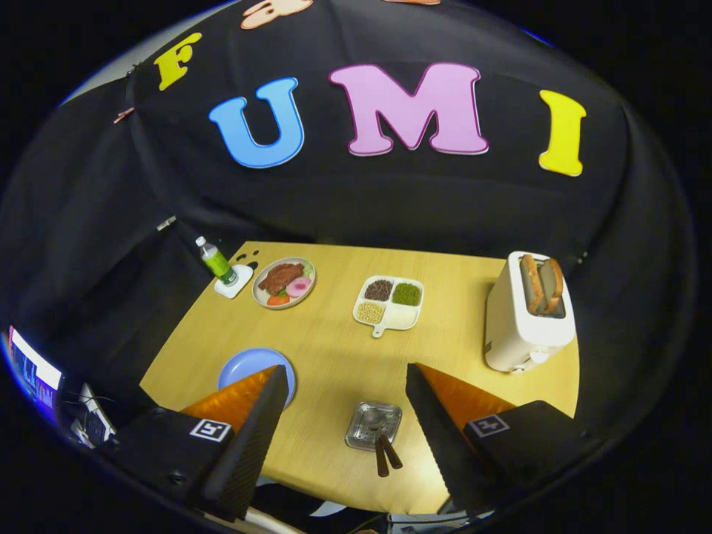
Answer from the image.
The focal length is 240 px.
<question>What is the range offset of the wooden table at (327, 348) behind the white toaster at (523, 319)? (in centimetres)</question>
<answer>by 22.7 cm</answer>
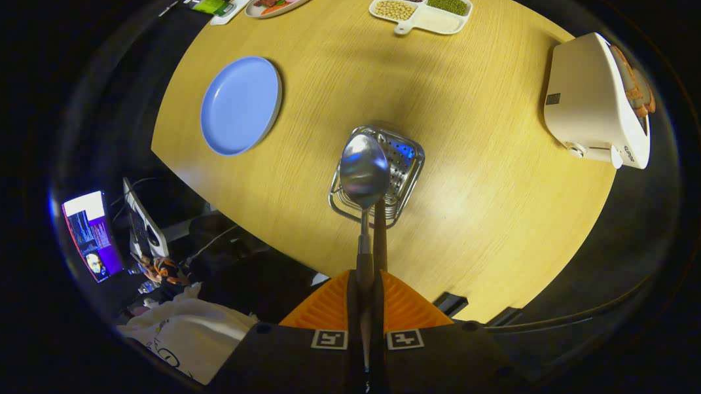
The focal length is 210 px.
<question>What is the range offset of the blue plate at (241, 105) behind the metal spoon at (364, 171)? (in centimetres)</question>
<answer>by 18.0 cm</answer>
